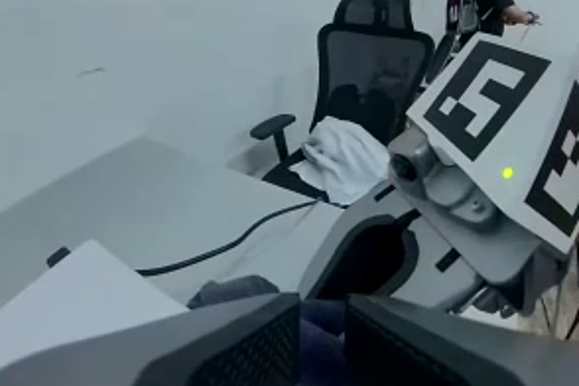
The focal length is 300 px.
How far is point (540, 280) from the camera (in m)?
0.12
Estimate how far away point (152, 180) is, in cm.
62.5
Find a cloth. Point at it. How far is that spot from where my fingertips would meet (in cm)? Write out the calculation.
Where the fingertips would meet: at (343, 293), depth ≈ 11.0 cm
Cloth: at (347, 160), depth ≈ 116.0 cm
Forward = object depth − fingertip depth = 116.0 − 11.0 = 105.0 cm
Right of the fingertips ≈ 8.7 cm
Down from the fingertips ≈ -3.8 cm
Total distance = √(forward² + right² + down²) = √(105.0² + 8.7² + (-3.8)²) = 105.4 cm
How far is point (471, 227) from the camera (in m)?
0.12
